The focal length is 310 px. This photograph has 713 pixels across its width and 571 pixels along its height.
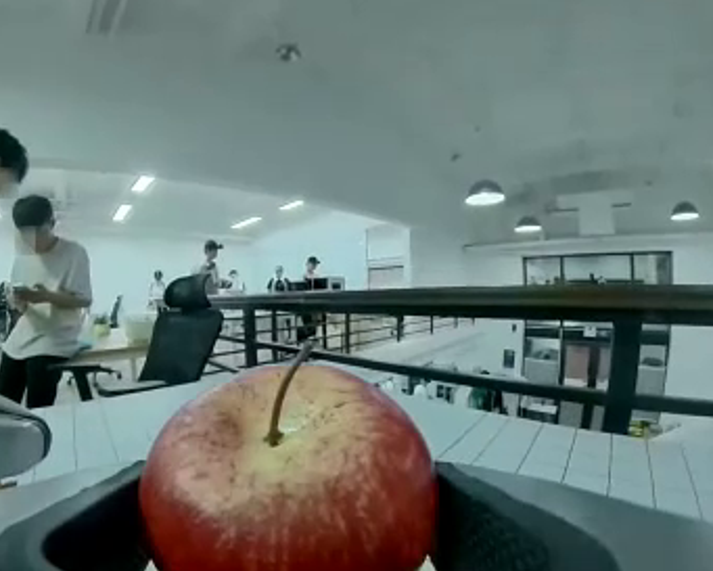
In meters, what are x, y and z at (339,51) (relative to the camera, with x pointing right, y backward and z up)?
(-0.088, -2.931, 2.452)

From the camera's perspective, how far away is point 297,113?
134.15 inches

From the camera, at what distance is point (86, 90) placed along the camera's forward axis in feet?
6.067

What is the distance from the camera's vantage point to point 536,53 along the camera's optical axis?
2849 mm

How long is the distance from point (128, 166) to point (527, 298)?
3.034m

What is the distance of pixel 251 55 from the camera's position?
281.9 cm

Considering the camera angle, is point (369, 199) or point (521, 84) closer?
point (521, 84)

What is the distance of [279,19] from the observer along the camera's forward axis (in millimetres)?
2433

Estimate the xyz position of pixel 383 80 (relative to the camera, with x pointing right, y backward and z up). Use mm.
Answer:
(385, -3416, 2389)

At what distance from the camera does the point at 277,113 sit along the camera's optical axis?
3.230m

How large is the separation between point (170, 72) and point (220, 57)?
0.568 m

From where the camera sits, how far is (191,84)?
251.0cm

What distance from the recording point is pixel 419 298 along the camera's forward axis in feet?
2.888

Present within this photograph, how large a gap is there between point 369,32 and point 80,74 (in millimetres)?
2676

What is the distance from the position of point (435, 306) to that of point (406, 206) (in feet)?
14.701

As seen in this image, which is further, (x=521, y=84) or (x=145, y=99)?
(x=521, y=84)

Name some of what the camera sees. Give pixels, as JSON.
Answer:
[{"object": "apple", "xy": [287, 503]}]

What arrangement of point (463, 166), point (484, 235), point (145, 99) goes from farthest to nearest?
point (484, 235), point (463, 166), point (145, 99)
